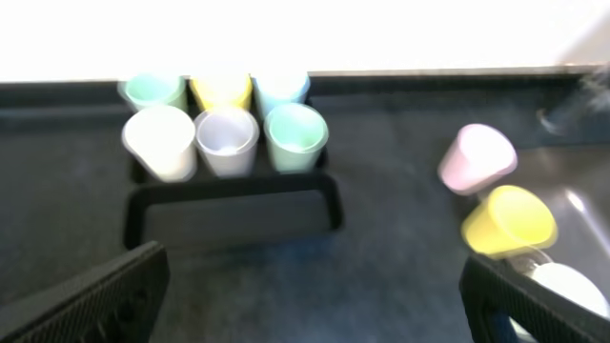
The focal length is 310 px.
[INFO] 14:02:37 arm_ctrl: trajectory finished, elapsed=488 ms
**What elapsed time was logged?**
The logged elapsed time was 488 ms.

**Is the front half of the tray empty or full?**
The front half of the tray is empty.

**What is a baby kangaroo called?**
A joey

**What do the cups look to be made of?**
They look like they are made of plastic.

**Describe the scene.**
Several pastel-coloured cups stand together in a dark rack on a dark countertop. A few more cups lie to the right, by what looks like a shiny metal basin. The black jaws of a gripper reach in from the bottom corners, and the picture is rather blurry.

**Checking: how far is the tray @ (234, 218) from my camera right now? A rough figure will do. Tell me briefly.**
Estimated at 415 millimeters.

